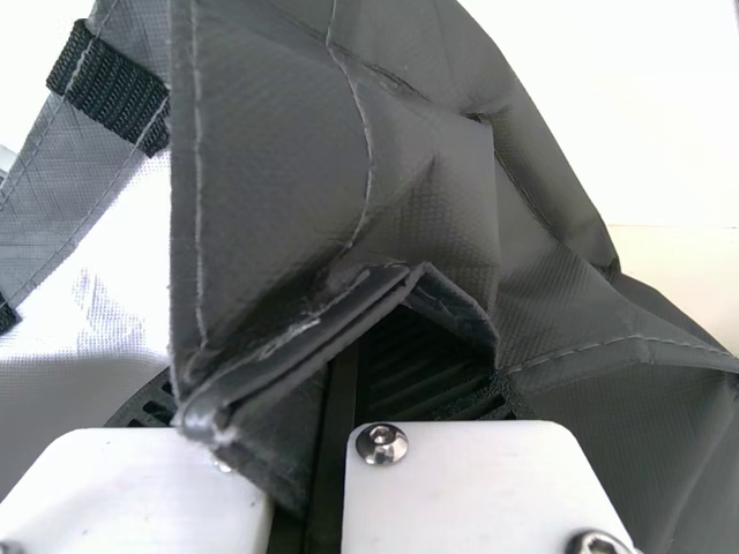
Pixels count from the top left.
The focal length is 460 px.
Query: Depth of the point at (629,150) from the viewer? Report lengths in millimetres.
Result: 328 mm
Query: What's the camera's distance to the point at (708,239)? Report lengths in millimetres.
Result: 359 mm
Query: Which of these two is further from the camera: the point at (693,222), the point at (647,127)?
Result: the point at (693,222)
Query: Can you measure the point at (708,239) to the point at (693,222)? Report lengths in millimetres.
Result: 18 mm
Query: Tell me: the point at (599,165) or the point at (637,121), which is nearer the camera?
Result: the point at (637,121)
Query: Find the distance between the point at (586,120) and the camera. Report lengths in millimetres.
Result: 321 mm
